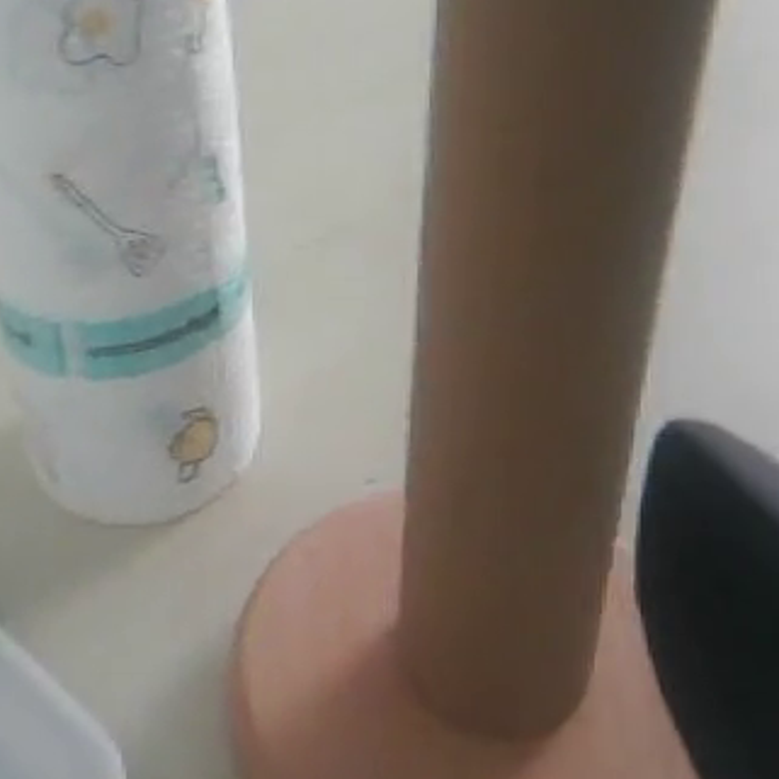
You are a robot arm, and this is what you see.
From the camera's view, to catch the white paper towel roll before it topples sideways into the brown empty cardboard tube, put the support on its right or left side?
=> Right
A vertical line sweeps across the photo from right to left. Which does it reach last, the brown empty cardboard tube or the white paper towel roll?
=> The white paper towel roll
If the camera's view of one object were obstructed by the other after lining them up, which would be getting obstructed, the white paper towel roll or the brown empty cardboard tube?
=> The white paper towel roll
